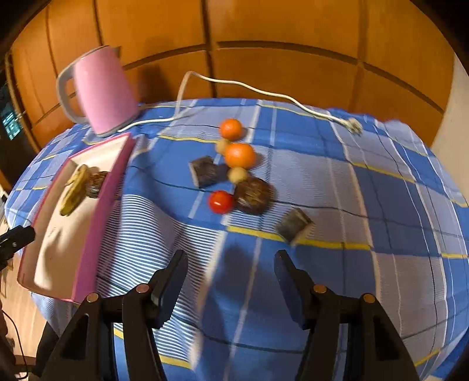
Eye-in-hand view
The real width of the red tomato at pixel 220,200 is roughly 1.0 inches.
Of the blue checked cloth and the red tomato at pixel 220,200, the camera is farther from the blue checked cloth.
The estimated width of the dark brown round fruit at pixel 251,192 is 1.5 inches.
